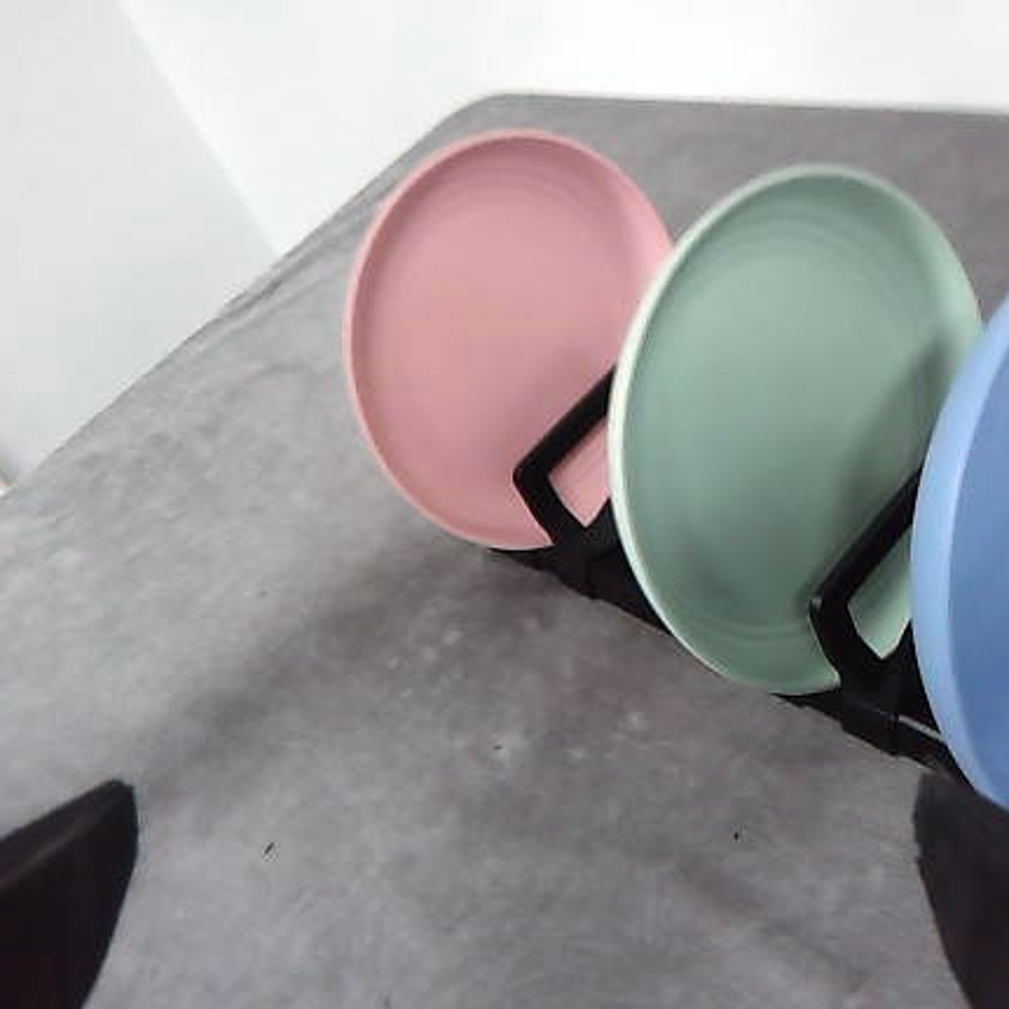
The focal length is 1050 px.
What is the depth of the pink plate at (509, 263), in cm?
50.5
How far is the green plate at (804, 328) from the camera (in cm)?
39.3
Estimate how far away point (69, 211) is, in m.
1.475
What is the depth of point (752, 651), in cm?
40.7
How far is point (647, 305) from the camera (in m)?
0.356
